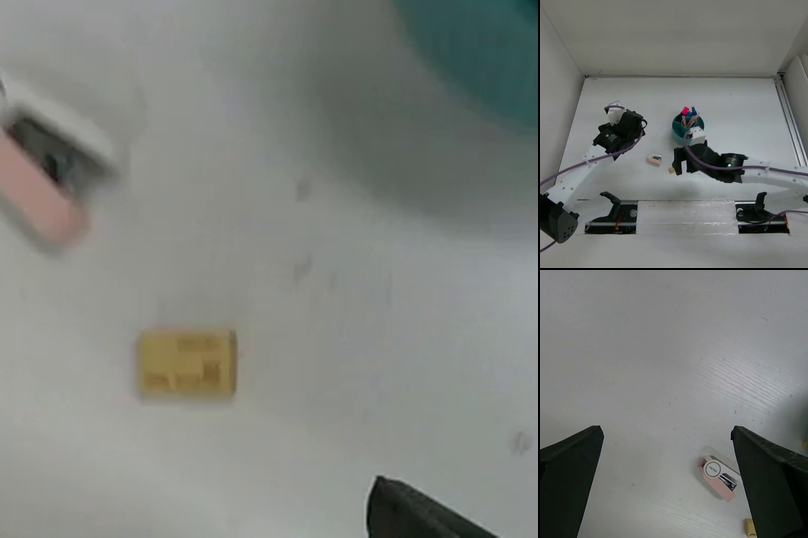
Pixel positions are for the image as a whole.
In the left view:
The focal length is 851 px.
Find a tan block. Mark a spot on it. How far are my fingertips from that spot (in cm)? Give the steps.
Where the fingertips would meet: at (126, 505), depth ≈ 14.9 cm
Tan block: at (187, 363), depth ≈ 28.9 cm
Ahead = object depth - fingertip depth = 28.9 - 14.9 = 14.0 cm
Right of the fingertips ≈ 1.6 cm
Down from the fingertips ≈ -3.0 cm
Straight-line distance = sqrt(ahead^2 + right^2 + down^2) = sqrt(14.0^2 + 1.6^2 + (-3.0)^2) = 14.4 cm
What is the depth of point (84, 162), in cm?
29.4
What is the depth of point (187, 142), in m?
0.297
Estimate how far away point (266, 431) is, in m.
0.287
